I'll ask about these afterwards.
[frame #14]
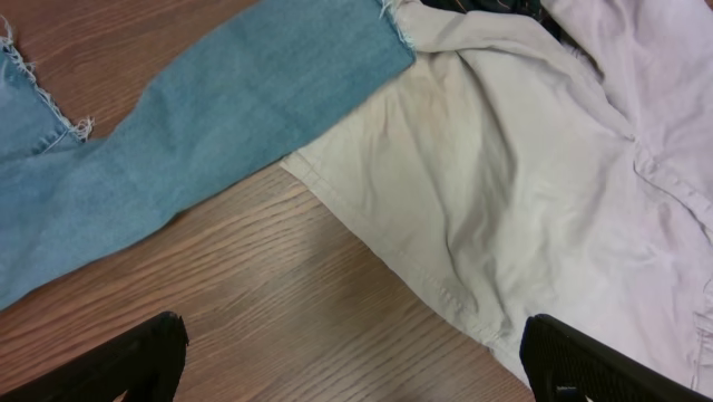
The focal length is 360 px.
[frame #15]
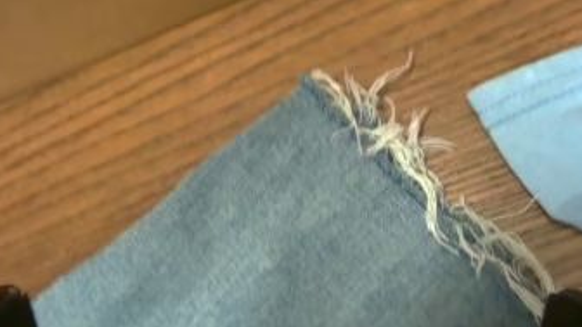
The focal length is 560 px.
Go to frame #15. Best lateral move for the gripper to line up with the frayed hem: right.
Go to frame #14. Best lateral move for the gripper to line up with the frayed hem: left.
